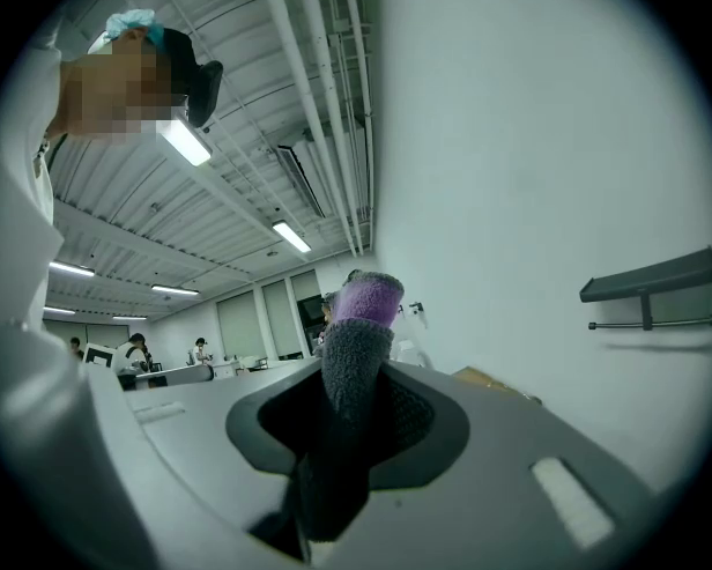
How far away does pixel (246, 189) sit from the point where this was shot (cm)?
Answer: The depth is 169 cm.
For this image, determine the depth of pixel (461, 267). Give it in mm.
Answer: About 850 mm.
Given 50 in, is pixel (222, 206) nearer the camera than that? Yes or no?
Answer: No
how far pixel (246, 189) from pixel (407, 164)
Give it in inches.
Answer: ~71 in
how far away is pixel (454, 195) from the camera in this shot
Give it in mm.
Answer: That's 683 mm.
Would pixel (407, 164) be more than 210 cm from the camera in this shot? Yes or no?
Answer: No
